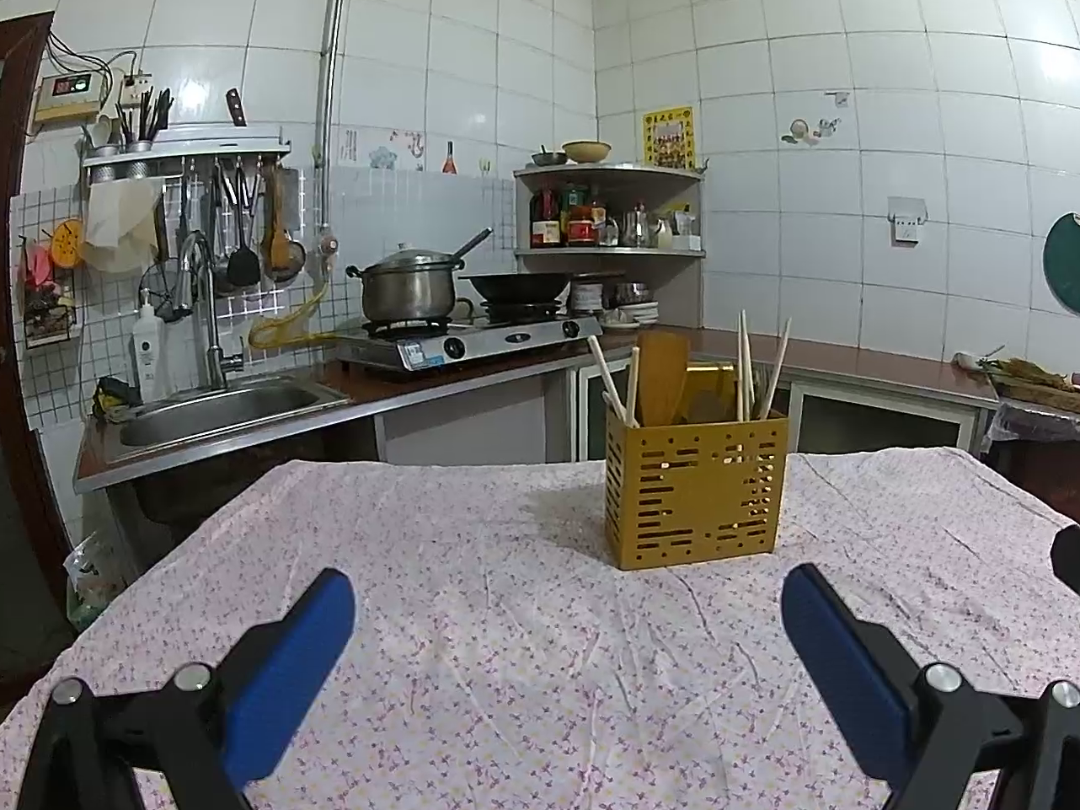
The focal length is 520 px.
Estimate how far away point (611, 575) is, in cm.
42.4
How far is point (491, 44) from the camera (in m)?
1.622
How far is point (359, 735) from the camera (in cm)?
24.6
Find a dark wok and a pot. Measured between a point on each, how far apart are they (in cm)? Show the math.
Dark wok: at (495, 286), depth ≈ 150.1 cm
Pot: at (411, 286), depth ≈ 119.5 cm
Offset across the image ≈ 18.1 cm
Depth offset = 150.1 - 119.5 = 30.6 cm
Distance = √(offset across the image² + depth offset²) = √(18.1² + 30.6²) = 35.6 cm
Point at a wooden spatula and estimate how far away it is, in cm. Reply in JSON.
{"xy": [664, 355], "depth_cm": 45.1}
